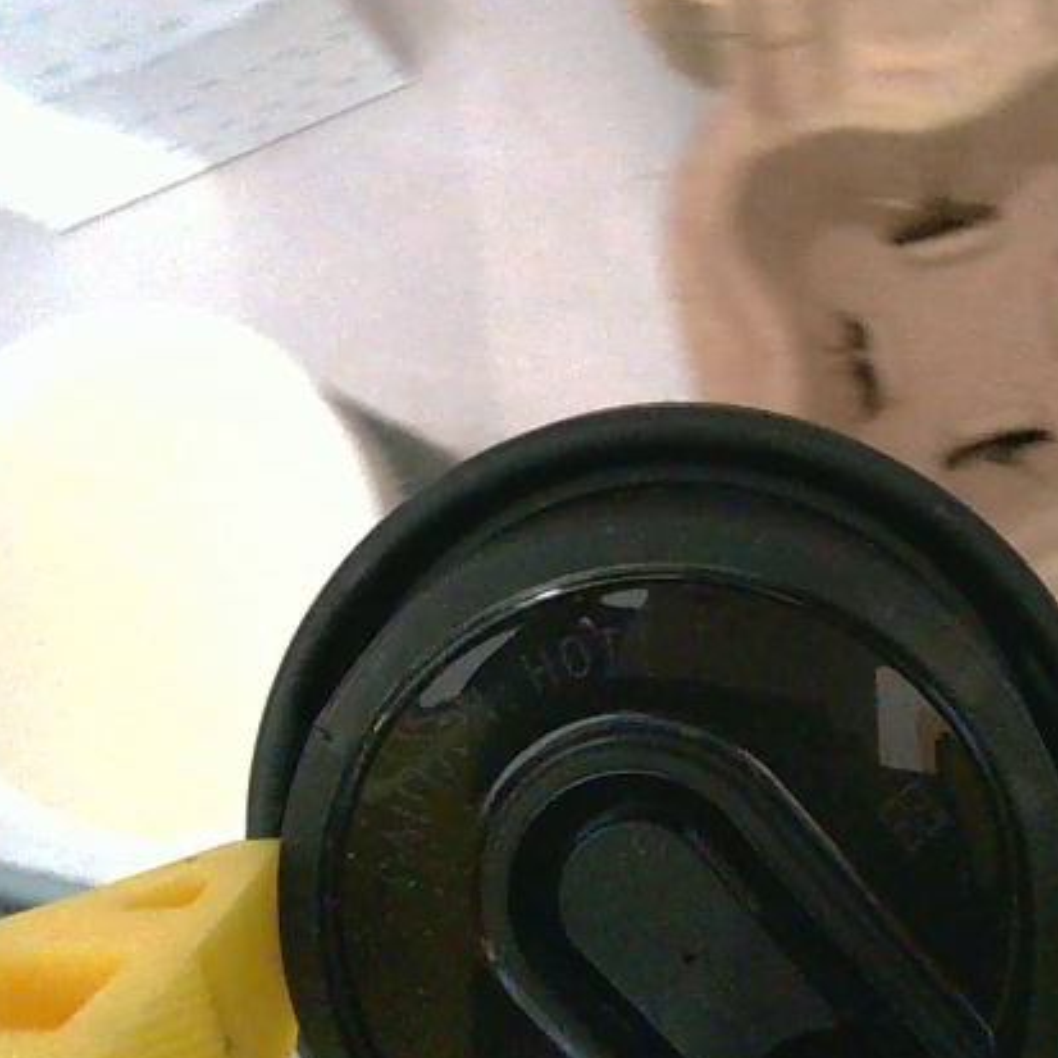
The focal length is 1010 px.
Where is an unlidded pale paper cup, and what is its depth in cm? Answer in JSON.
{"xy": [131, 503], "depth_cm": 16.0}
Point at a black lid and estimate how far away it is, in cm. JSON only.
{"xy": [682, 746], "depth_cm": 8.1}
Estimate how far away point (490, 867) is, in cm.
8.3
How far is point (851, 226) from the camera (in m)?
0.202
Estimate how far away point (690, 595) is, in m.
0.082
